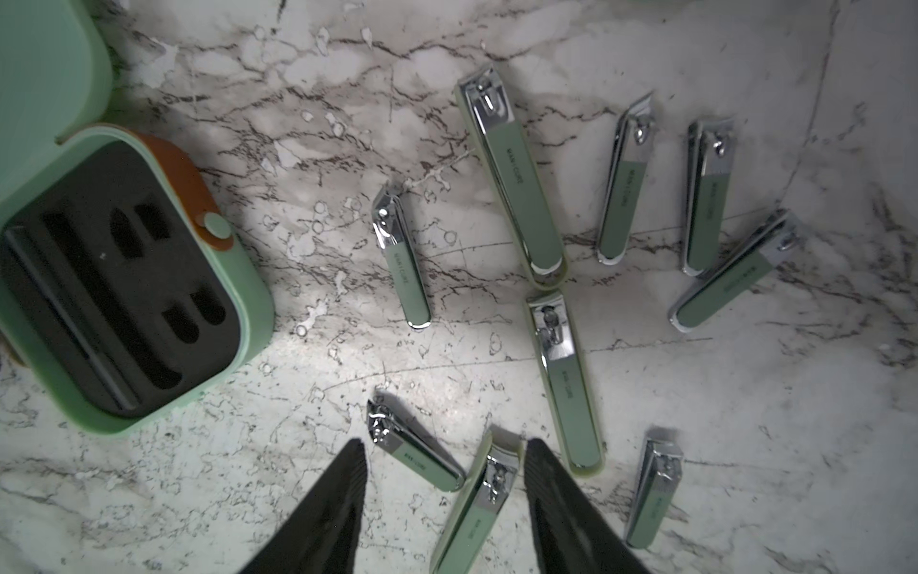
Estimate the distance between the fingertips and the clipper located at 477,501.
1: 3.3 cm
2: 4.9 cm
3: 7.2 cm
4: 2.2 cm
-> 3
